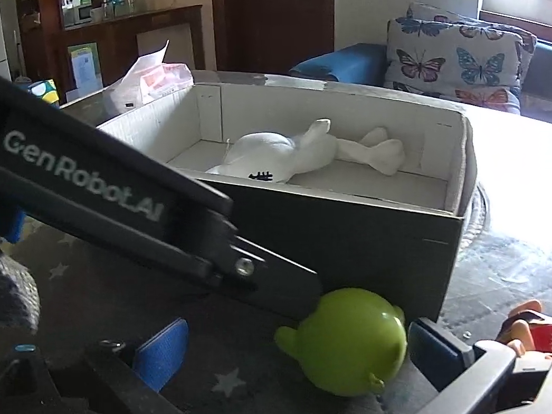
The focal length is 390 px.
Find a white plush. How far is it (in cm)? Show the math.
Position in the image: (276, 158)
Edge pixels: (226, 155), (402, 144)
Size in the image = sqrt((402 - 226)^2 + (155 - 144)^2) = 176 px
Real size ≈ 14.5 cm
Distance = focal length * real size / size in the image = 390 * 14.5 / 176 = 32.1 cm
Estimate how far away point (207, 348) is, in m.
0.200
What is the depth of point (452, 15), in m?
1.539
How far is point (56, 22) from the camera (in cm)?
341.4
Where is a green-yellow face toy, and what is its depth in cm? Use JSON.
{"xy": [349, 346], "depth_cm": 14.9}
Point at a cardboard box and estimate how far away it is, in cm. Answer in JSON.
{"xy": [376, 232], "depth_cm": 18.4}
